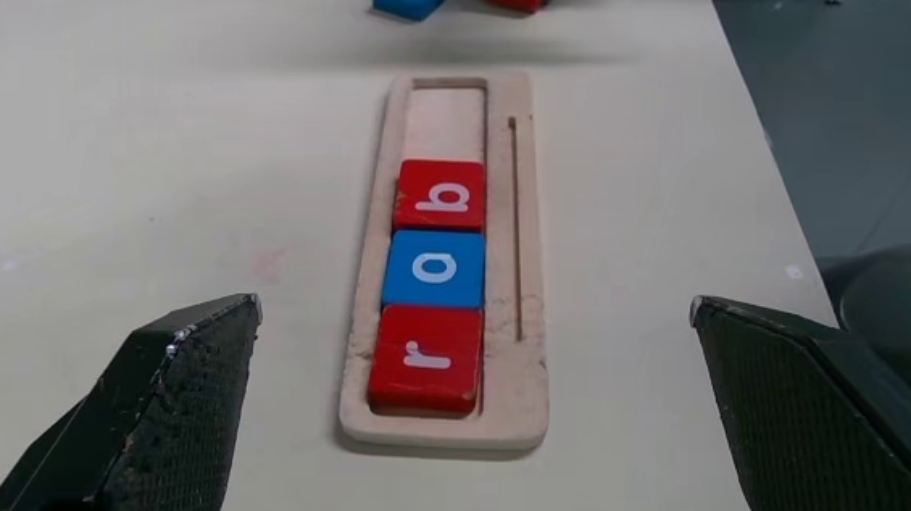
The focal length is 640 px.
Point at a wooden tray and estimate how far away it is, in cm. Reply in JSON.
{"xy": [431, 124], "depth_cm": 25.8}
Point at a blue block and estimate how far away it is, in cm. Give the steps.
Pixel: (436, 268)
Opposite edges: (387, 266), (482, 271)
Size in pixels = sqrt((482 - 387)^2 + (271 - 266)^2) = 95 px
Real size: about 3.0 cm
Distance from the camera = focal length * real size / size in pixels = 640 * 3.0 / 95 = 20.2 cm
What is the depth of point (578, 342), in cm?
19.4
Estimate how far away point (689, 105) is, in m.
0.26
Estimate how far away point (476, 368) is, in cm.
18.1
